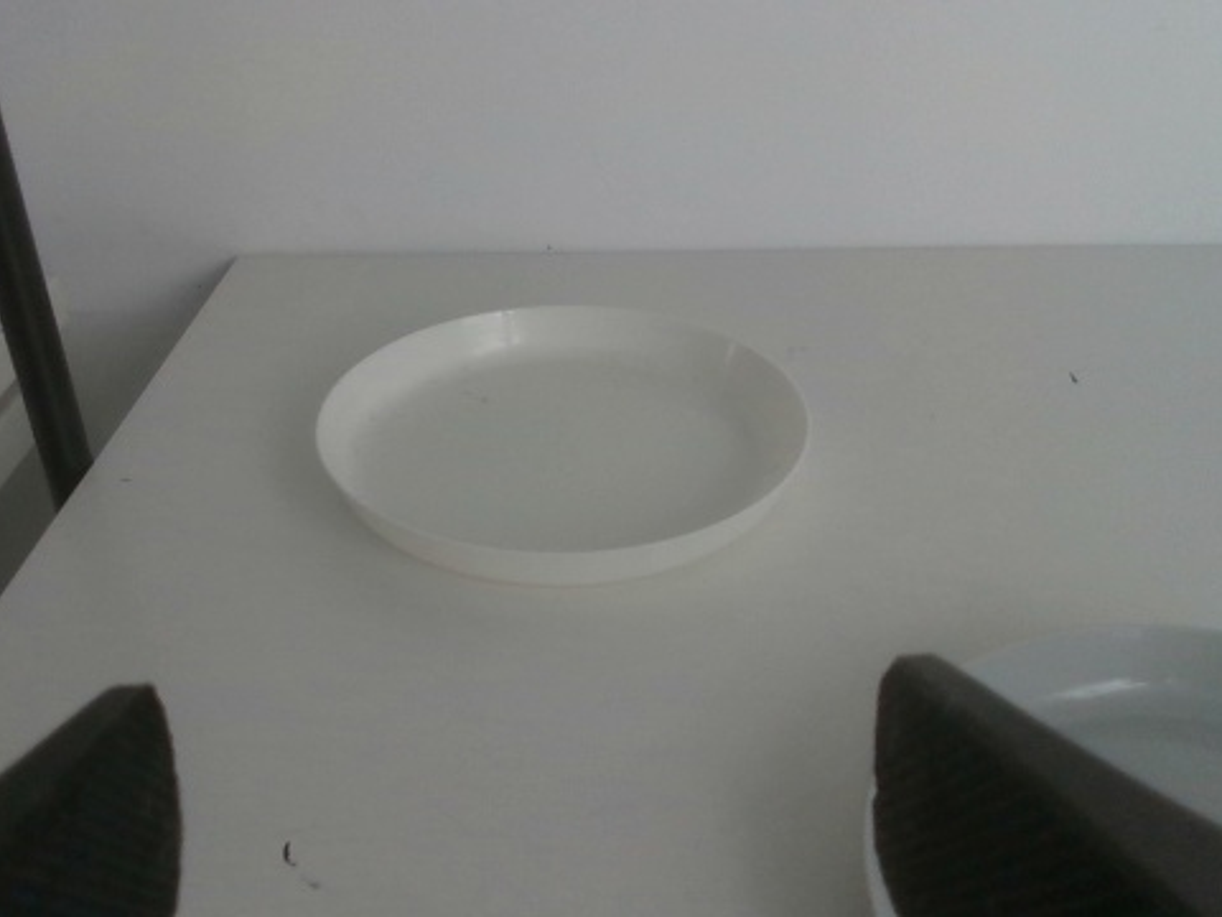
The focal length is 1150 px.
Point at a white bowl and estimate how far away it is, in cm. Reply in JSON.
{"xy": [563, 439], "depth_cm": 47.5}
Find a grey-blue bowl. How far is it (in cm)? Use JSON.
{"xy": [1187, 727], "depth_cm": 32.4}
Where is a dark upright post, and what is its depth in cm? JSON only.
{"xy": [6, 243], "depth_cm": 42.7}
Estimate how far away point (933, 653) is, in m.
0.361
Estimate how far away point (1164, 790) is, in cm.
30.4
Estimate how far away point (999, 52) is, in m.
0.560
